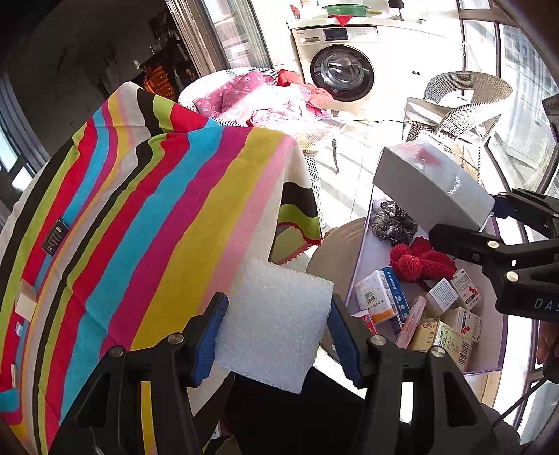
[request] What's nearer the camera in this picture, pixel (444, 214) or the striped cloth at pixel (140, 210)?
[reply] pixel (444, 214)
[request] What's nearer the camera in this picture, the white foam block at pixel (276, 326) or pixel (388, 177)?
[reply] white foam block at pixel (276, 326)
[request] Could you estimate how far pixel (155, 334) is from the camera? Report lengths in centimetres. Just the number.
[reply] 13.0
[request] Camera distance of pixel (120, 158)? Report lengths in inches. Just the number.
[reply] 14.8
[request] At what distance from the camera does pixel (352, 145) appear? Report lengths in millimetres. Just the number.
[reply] 1293
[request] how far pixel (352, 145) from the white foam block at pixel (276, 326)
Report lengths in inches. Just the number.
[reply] 58.2
